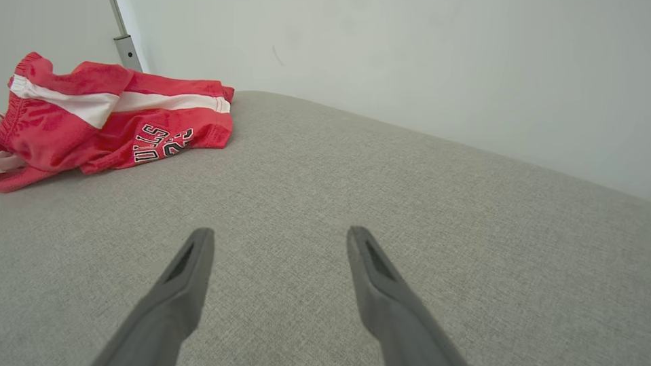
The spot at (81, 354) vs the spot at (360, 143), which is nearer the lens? The spot at (81, 354), by the look of it.
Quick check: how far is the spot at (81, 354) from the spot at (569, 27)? Roughly 50.3 centimeters in a straight line.
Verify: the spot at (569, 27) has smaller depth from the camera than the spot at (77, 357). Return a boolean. False
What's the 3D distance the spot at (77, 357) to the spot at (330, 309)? Roughly 14.7 centimeters in a straight line.
